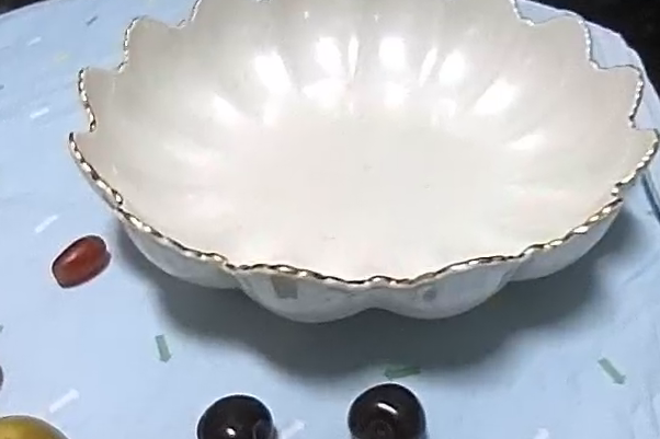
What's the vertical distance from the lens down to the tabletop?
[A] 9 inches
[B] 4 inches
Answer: A
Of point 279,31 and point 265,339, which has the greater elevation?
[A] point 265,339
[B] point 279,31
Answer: B
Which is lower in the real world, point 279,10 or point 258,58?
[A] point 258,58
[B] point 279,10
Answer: A
